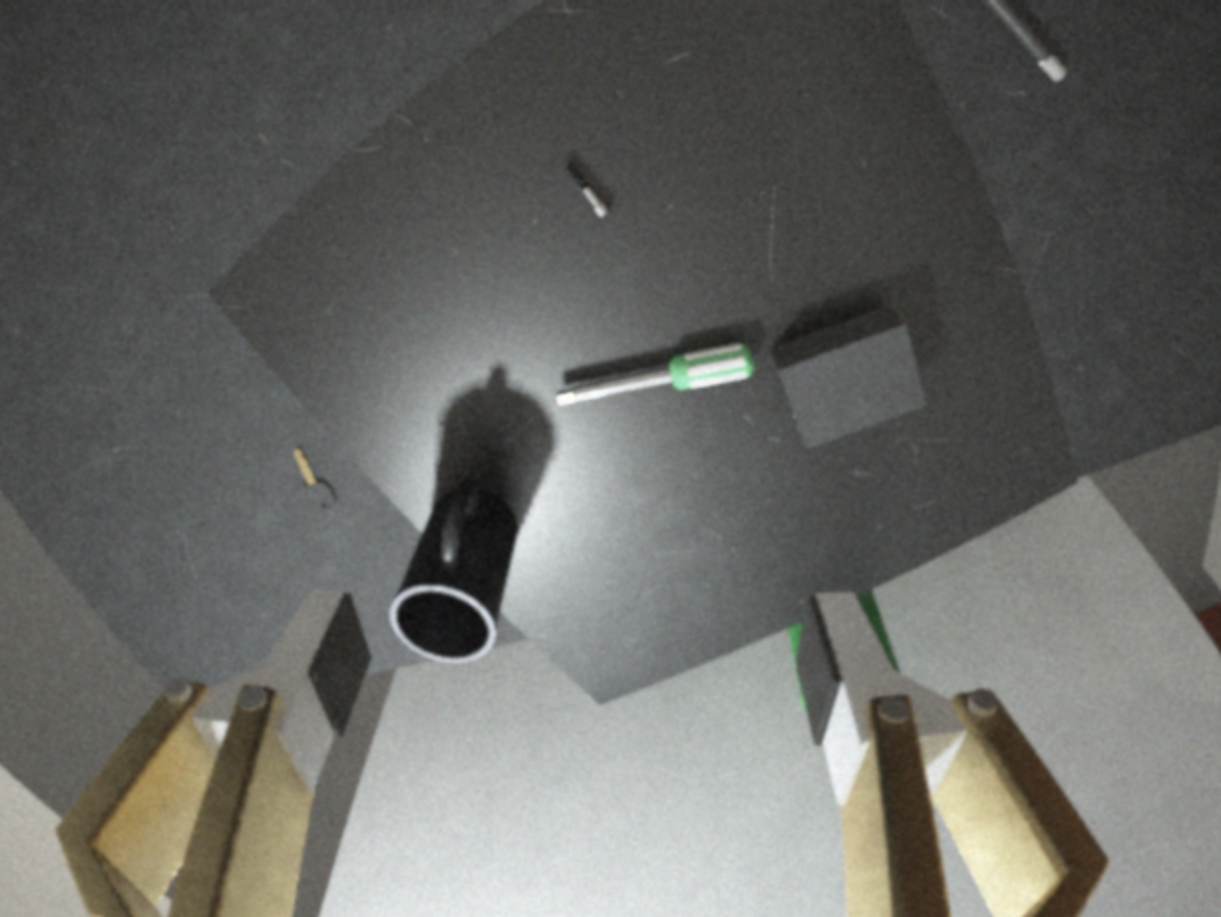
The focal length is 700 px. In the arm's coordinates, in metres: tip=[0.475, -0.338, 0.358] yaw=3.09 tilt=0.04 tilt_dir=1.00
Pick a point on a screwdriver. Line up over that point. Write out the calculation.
Screwdriver: at (677, 370)
Spot straight below the gripper: (622, 232)
Error right in the image ≈ 0.031 m
Error up in the image ≈ -0.078 m
Image right, in the arm's axes = (cos(yaw), sin(yaw)) = (cos(3.09), sin(3.09)) = (-0.999, 0.052)
Image up, in the arm's axes = (-sin(yaw), cos(yaw)) = (-0.052, -0.999)
Move = error right × image right + error up × image up = 0.031 × (-0.999, 0.052) + (-0.078) × (-0.052, -0.999) = (-0.027, 0.080) m
Goal = tip + move = (0.475, -0.338) + (-0.027, 0.080) = (0.448, -0.258) m
Distance to move = √((-0.027)² + 0.080²) = 0.084 m
Already lined up (within 0.02 m)? 0.084 ≥ 0.02, so no
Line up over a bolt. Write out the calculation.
Bolt: at (587, 191)
Spot straight below the gripper: (622, 232)
Error right in the image ≈ -0.018 m
Error up in the image ≈ 0.025 m
Image right, in the arm's axes = (cos(yaw), sin(yaw)) = (cos(3.09), sin(3.09)) = (-0.999, 0.052)
Image up, in the arm's axes = (-sin(yaw), cos(yaw)) = (-0.052, -0.999)
Move = error right × image right + error up × image up = -0.018 × (-0.999, 0.052) + 0.025 × (-0.052, -0.999) = (0.017, -0.026) m
Goal = tip + move = (0.475, -0.338) + (0.017, -0.026) = (0.492, -0.364) m
Distance to move = √(0.017² + (-0.026)²) = 0.031 m
Already lined up (within 0.02 m)? 0.031 ≥ 0.02, so no
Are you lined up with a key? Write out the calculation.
Key: at (315, 488)
Spot straight below the gripper: (622, 232)
Error right in the image ≈ -0.226 m
Error up in the image ≈ -0.173 m
Image right, in the arm's axes = (cos(yaw), sin(yaw)) = (cos(3.09), sin(3.09)) = (-0.999, 0.052)
Image up, in the arm's axes = (-sin(yaw), cos(yaw)) = (-0.052, -0.999)
Move = error right × image right + error up × image up = -0.226 × (-0.999, 0.052) + (-0.173) × (-0.052, -0.999) = (0.235, 0.161) m
Goal = tip + move = (0.475, -0.338) + (0.235, 0.161) = (0.710, -0.177) m
Distance to move = √(0.235² + 0.161²) = 0.285 m
Lined up (within 0.02 m)? 0.285 ≥ 0.02, so no
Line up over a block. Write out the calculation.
Block: at (850, 376)
Spot straight below the gripper: (622, 232)
Error right in the image ≈ 0.131 m
Error up in the image ≈ -0.073 m
Image right, in the arm's axes = (cos(yaw), sin(yaw)) = (cos(3.09), sin(3.09)) = (-0.999, 0.052)
Image up, in the arm's axes = (-sin(yaw), cos(yaw)) = (-0.052, -0.999)
Move = error right × image right + error up × image up = 0.131 × (-0.999, 0.052) + (-0.073) × (-0.052, -0.999) = (-0.127, 0.080) m
Goal = tip + move = (0.475, -0.338) + (-0.127, 0.080) = (0.348, -0.258) m
Distance to move = √((-0.127)² + 0.080²) = 0.150 m
Already lined up (within 0.02 m)? 0.150 ≥ 0.02, so no
